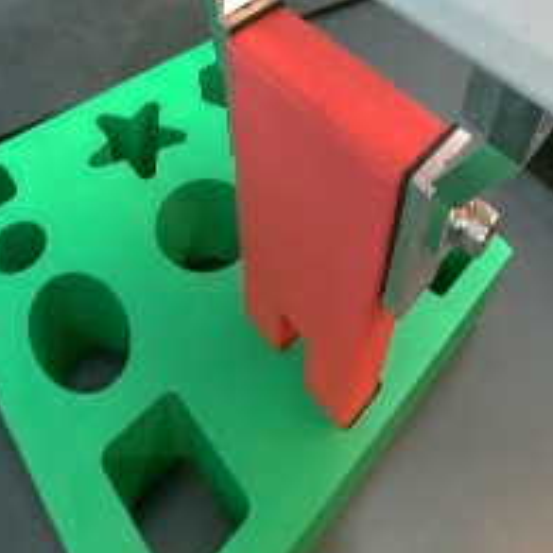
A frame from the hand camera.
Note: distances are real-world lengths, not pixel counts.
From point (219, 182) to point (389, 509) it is 15.9 centimetres.
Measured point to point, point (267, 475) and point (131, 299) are 9.0 centimetres apart.
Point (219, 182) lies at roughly 25.5 centimetres from the camera.
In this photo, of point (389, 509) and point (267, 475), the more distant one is point (389, 509).
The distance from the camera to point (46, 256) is 22.0 centimetres.
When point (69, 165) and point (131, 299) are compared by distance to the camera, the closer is point (131, 299).
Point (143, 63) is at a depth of 37.7 centimetres.
